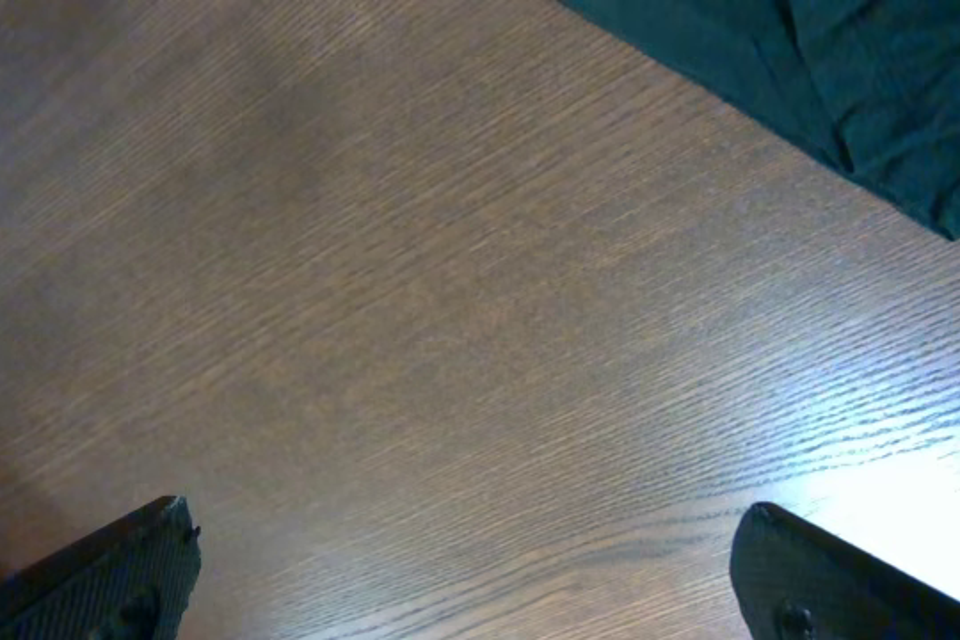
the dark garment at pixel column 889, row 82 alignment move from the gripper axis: 16.5 centimetres to the right and 6.2 centimetres up.
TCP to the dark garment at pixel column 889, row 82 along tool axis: 17.1 centimetres.
